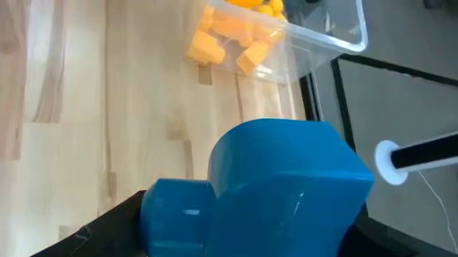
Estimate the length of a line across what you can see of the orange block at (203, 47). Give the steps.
True size ≈ 5.7 cm
Opposite edges: (191, 41), (223, 57)
Apparent size = √((223 - 191)² + (57 - 41)²) = 36 px
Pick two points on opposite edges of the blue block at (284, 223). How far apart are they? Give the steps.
True size ≈ 4.8 cm
Opposite edges: (189, 180), (337, 248)
Apparent size = √((337 - 189)² + (248 - 180)²) = 163 px
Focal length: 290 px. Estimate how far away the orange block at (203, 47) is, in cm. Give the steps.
Depth = focal length · true size / apparent size = 290 · 5.7 / 36 = 45.9 cm
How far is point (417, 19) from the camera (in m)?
2.479
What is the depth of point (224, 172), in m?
0.078
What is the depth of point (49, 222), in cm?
33.5
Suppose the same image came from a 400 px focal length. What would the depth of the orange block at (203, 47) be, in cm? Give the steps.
Depth = focal length · true size / apparent size = 400 · 5.7 / 36 = 63.3 cm
